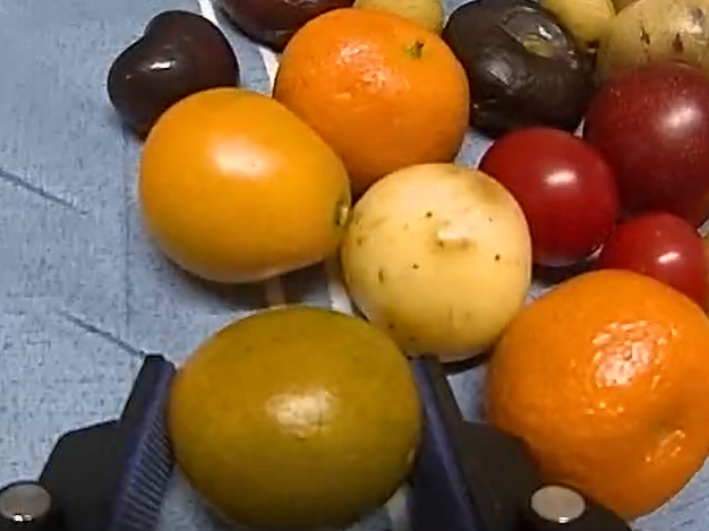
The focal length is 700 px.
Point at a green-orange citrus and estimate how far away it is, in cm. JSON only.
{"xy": [295, 436], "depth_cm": 9.2}
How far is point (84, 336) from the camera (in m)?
0.130
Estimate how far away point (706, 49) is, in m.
0.154
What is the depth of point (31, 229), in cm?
14.4
